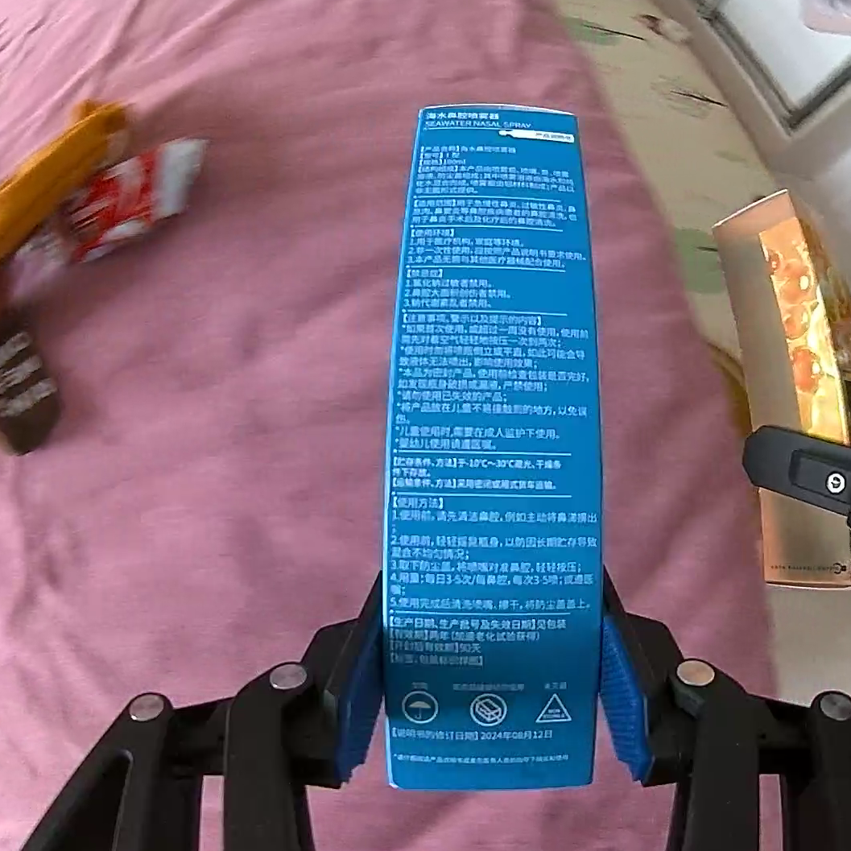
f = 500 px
### narrower than 10cm, the blue box?
Yes.

### camera to the blue box distance pls
Reply in plain English.
I'd estimate 10.9cm.

### What distance is the pink bedspread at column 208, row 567 from the camera at? Reply in plain English.
It's roughly 18.0cm from the lens.

